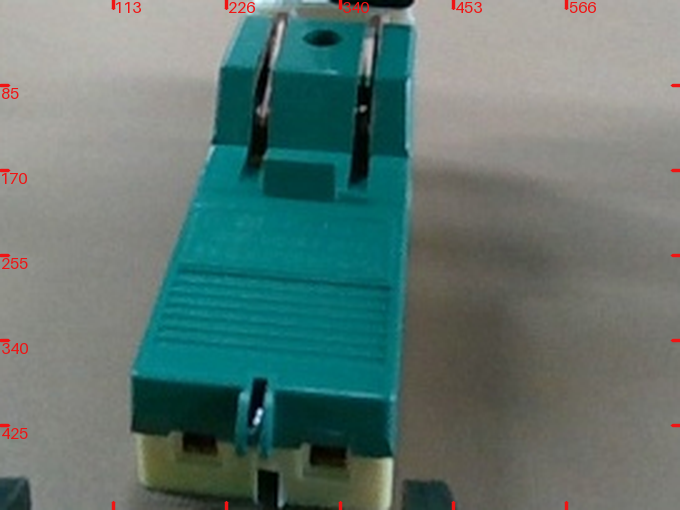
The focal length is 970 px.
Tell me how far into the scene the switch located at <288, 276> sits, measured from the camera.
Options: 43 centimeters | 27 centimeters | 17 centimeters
17 centimeters
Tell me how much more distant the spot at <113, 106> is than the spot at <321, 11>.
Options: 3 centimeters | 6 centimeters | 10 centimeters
6 centimeters
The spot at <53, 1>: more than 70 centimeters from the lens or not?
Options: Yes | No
No
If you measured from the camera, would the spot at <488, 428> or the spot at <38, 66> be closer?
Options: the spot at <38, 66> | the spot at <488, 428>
the spot at <488, 428>
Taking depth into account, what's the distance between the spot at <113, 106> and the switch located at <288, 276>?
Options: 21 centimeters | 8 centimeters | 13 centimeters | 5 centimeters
13 centimeters
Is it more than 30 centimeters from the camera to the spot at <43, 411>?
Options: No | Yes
No
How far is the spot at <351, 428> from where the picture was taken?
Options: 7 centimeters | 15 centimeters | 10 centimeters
15 centimeters
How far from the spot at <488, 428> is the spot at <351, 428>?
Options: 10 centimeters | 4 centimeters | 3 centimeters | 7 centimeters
4 centimeters
